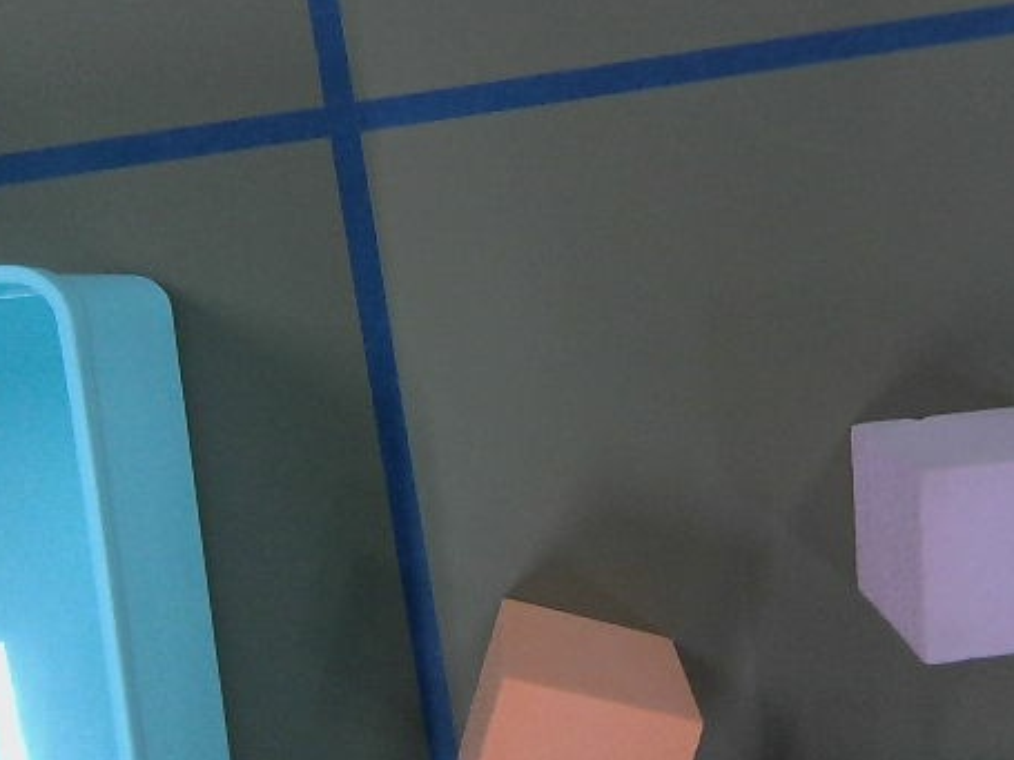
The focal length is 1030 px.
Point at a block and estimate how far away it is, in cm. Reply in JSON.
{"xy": [990, 511], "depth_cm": 30.5}
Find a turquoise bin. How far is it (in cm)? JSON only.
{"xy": [23, 678], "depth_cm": 35.9}
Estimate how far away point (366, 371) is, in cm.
35.5
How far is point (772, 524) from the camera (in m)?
0.365
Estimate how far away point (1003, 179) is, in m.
0.356
